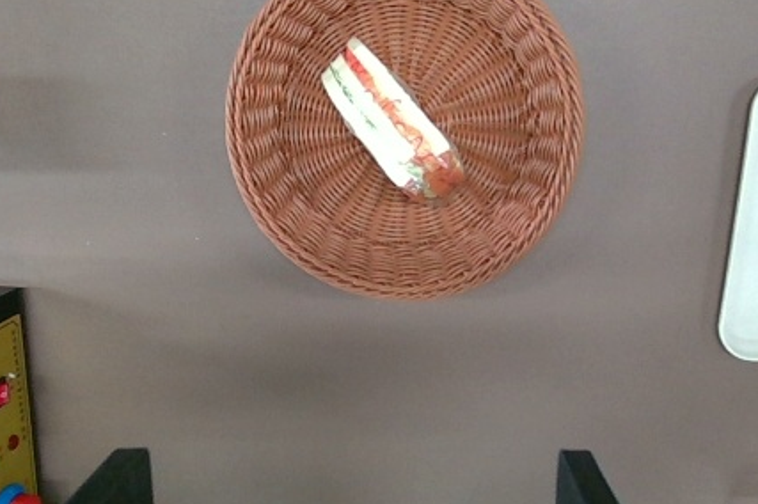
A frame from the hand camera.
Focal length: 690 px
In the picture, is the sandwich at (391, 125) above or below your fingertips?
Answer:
above
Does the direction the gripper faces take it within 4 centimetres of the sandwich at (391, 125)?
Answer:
nope
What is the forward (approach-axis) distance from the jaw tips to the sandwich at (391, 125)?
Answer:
36.9 centimetres
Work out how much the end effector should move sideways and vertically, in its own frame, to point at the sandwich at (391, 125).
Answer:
0.1 centimetres to the left / 7.8 centimetres up
